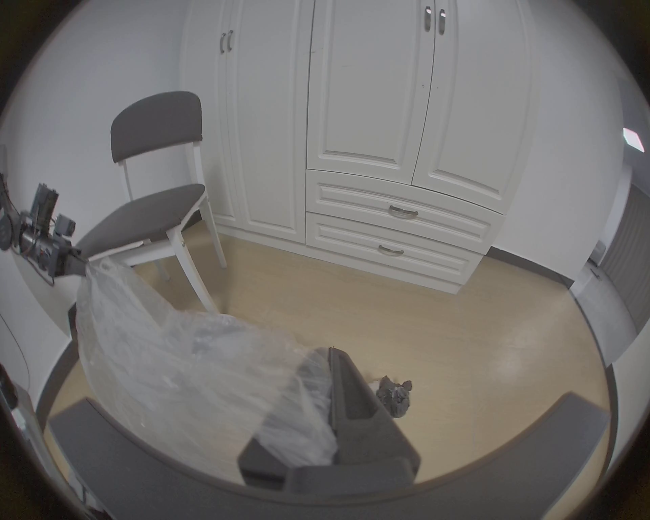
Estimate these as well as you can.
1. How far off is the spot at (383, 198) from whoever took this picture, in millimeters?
609 mm.
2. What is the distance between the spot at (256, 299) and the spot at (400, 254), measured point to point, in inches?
25 in.
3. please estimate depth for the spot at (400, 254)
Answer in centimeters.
72 cm.
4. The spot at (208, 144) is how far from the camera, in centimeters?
69 cm.
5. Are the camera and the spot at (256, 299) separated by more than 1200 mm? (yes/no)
No.
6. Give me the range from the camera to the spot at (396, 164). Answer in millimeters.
527 mm.
